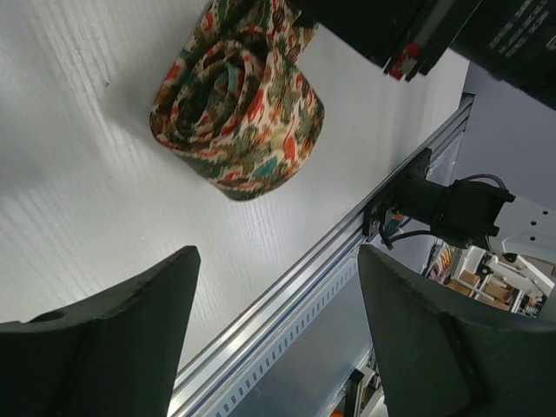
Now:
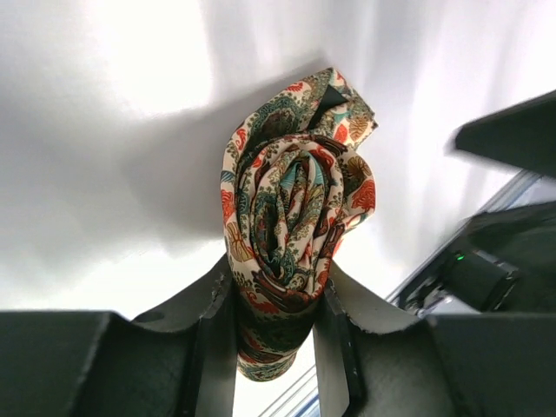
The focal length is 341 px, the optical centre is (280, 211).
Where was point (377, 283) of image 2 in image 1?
[344, 188]
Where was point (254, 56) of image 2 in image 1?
out of view
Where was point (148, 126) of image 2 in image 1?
out of view
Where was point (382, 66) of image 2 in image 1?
out of view
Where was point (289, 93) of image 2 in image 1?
out of view
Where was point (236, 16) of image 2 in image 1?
out of view
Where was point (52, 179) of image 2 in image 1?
out of view
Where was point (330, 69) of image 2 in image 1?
out of view
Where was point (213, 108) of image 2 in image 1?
out of view
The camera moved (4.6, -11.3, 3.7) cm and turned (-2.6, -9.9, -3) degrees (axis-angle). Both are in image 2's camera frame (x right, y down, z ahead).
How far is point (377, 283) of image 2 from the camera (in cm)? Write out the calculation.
Same point in image 1: (344, 188)
Lens distortion: small
Corrected for the turn = (344, 188) rotated by (2.6, 9.9, 3) degrees = (410, 176)
Disparity in y = 176 - 283 = -107 px
Pixels from centre = 176 - 211 = -35 px
Depth = (focal length * move down - pixels from centre * move ahead) / disparity = (341 * (-11.3) - (-35) * 3.7) / (-107) = (-3853.3 - (-129.5)) / (-107) = -3723.8 / (-107) = 34.8 cm
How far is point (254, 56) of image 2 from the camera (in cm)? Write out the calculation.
Same point in image 1: out of view, so can't triangulate
Depth by eye ≈ 14.6 cm
